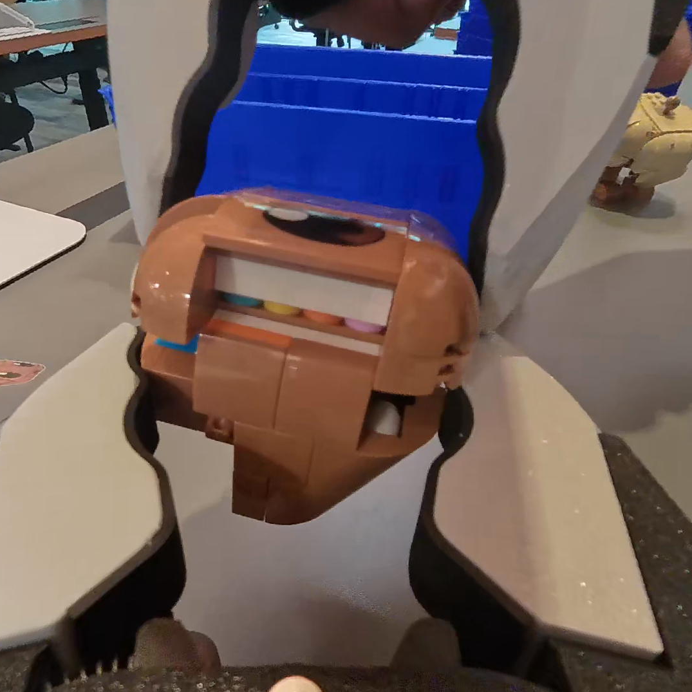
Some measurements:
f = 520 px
Measure the big blue plastic bin @ (352, 127) to pixel (654, 349), straight line.
8.6 inches

In this picture, how far from the camera is pixel (642, 334)?
13.0 inches

Give an estimate of the distance between pixel (35, 248) and pixel (244, 104).
7.4 inches

